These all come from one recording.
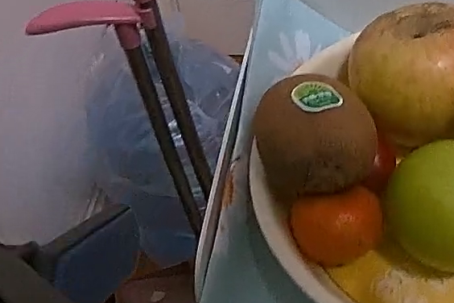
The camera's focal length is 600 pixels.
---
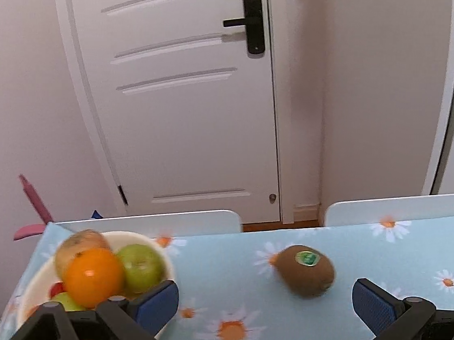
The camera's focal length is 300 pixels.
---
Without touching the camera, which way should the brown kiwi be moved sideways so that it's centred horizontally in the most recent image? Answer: left
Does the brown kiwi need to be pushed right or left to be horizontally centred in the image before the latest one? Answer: left
